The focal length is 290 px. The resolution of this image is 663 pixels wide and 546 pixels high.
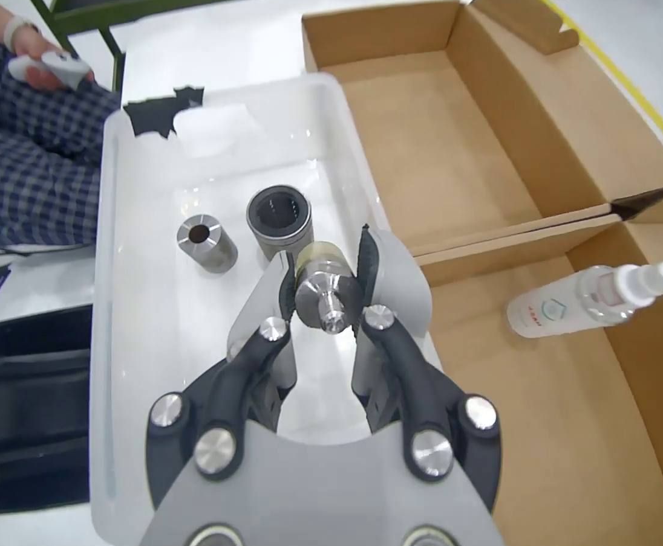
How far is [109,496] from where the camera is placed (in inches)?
5.70

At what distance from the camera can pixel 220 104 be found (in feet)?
0.771

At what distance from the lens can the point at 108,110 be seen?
477 millimetres

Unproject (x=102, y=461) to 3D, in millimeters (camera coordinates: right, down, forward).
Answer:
(-119, 98, 148)

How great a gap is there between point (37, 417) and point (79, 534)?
22.1cm

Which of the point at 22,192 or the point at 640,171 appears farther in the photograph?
the point at 22,192

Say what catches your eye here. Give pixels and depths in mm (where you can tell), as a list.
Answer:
- steel cylinder (207, 243): 239 mm
- black scrap (163, 112): 230 mm
- metal fitting (322, 296)
- black-bored sleeve (279, 218): 261 mm

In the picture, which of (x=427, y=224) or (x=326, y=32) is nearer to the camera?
(x=427, y=224)

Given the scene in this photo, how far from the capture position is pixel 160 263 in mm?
286

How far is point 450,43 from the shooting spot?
36.4 cm

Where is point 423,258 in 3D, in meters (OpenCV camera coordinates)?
(0.067, -0.011, 0.216)

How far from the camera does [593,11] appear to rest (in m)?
1.537

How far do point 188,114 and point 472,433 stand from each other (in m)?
0.289

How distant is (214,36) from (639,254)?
583mm

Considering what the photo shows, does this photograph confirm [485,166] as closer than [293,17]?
Yes

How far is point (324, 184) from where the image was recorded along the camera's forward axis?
31.4 cm

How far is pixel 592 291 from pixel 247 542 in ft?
0.729

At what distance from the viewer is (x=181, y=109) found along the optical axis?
231 millimetres
